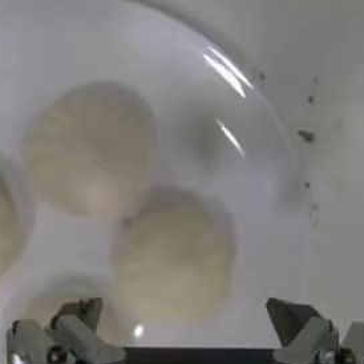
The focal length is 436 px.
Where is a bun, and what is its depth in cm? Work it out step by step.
Pixel: (86, 146)
Opposite edges: (77, 215), (99, 82)
Size in pixels = sqrt((99 - 77)^2 + (215 - 82)^2) = 135 px
Physical size: about 9.3 cm
Depth = focal length * physical size / size in pixels = 436 * 9.3 / 135 = 30.0 cm
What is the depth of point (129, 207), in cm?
30.7
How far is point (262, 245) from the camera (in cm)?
32.1
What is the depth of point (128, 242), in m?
0.306
